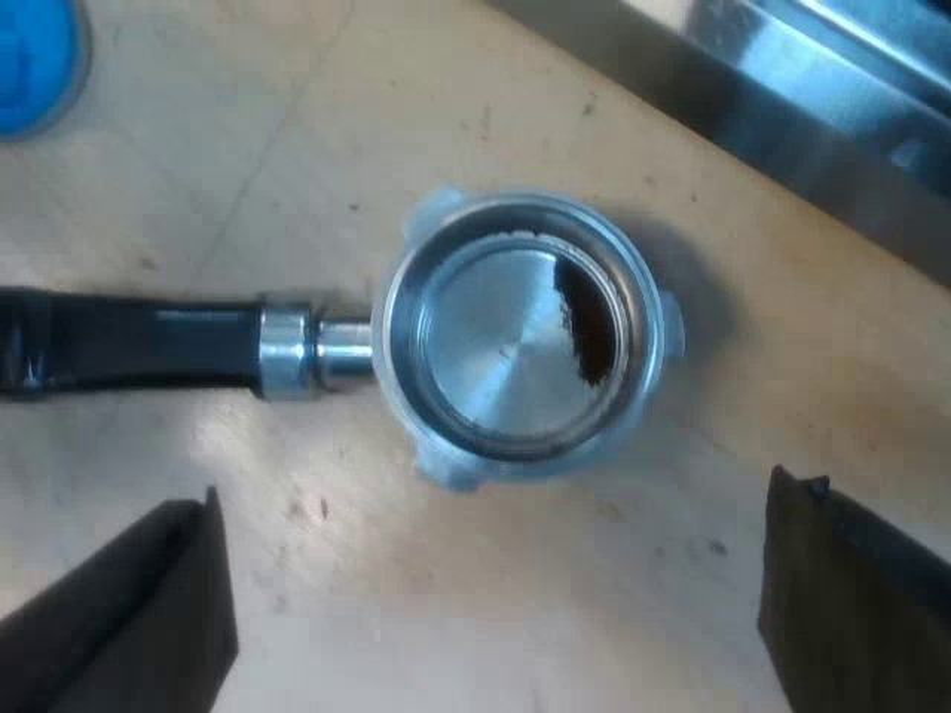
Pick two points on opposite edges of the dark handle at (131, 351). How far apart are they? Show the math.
Actual size: about 2.1 cm
Edge pixels: (131, 299), (131, 386)
Apparent size = 386 - 299 = 87 px
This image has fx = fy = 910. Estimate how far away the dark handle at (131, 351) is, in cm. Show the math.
Distance = focal length * actual size / apparent size = 910 * 2.1 / 87 = 22.0 cm
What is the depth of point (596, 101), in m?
0.22
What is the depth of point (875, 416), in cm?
21.2
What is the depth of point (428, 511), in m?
0.23
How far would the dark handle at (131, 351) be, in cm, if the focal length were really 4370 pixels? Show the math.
Distance = focal length * actual size / apparent size = 4370 * 2.1 / 87 = 105.5 cm
